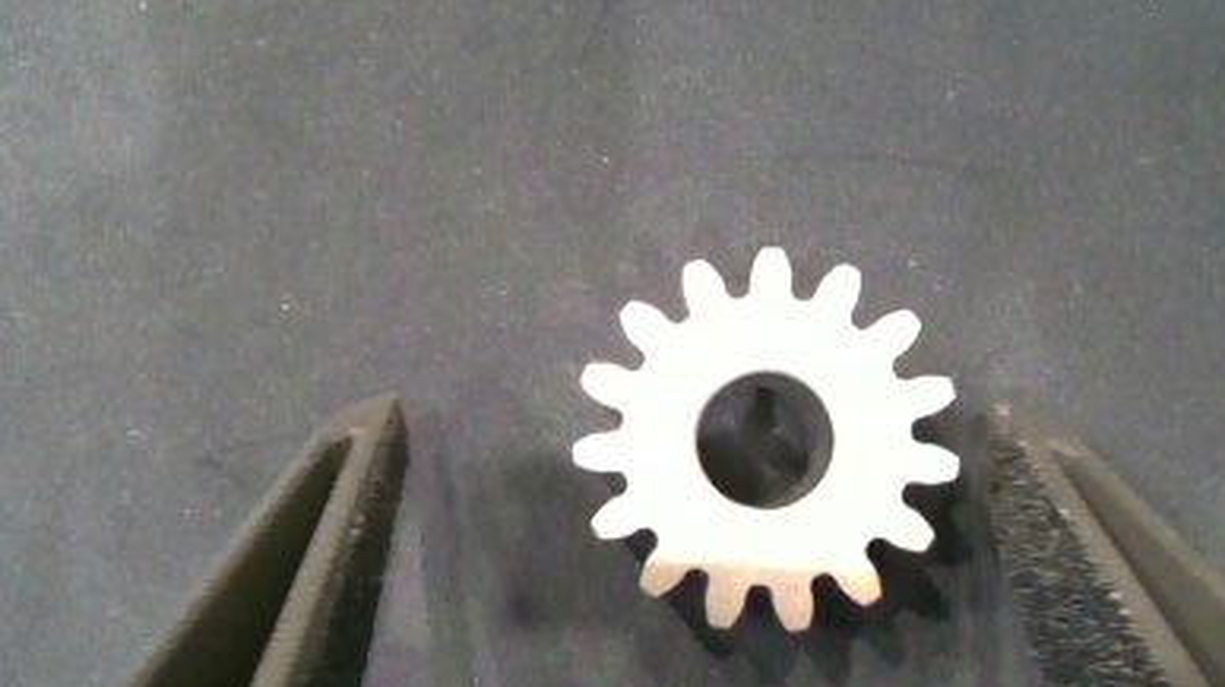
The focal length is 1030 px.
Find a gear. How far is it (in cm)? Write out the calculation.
Position in the image: (773, 337)
Edge pixels: (756, 584), (782, 252)
Span in the image = √((782 − 756)² + (584 − 252)²) = 333 px
Physical span ≈ 3.7 cm
Distance from the camera = focal length × physical span ÷ span in the image = 1030 × 3.7 ÷ 333 = 11.4 cm
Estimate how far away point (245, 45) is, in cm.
14.0
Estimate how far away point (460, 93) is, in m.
0.139
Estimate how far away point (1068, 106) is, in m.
0.135
